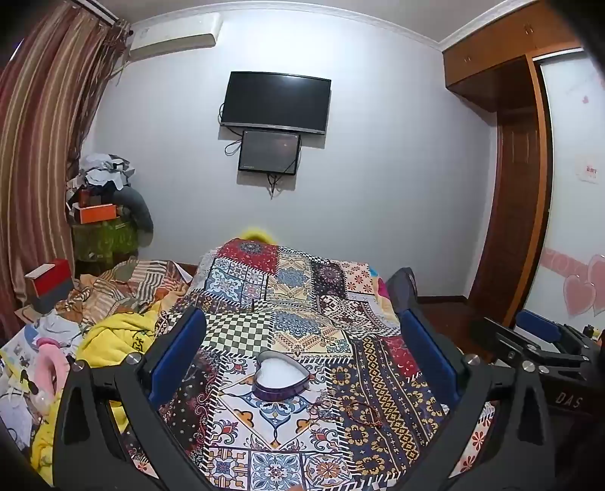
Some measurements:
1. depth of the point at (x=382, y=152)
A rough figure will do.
159 centimeters
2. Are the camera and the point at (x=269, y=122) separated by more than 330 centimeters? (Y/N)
N
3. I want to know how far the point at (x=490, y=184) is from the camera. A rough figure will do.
172 centimeters
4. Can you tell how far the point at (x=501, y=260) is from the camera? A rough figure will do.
152 centimeters
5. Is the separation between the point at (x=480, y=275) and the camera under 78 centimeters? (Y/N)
N
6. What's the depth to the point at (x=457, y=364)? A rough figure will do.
7 centimeters
